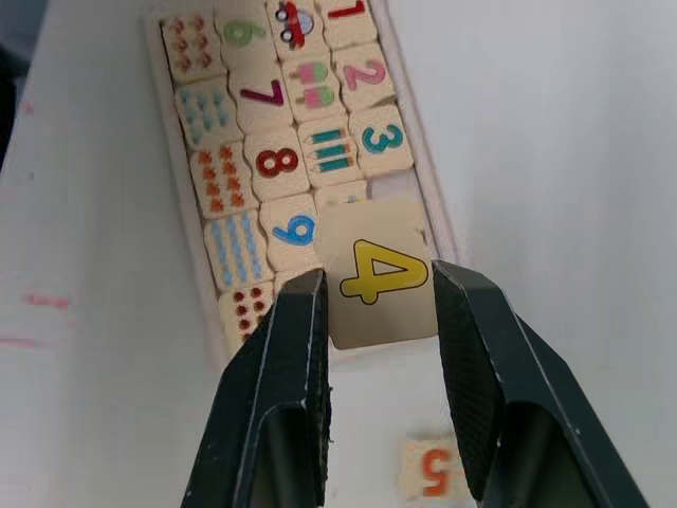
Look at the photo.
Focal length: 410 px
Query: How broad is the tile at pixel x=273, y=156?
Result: 1.0 in
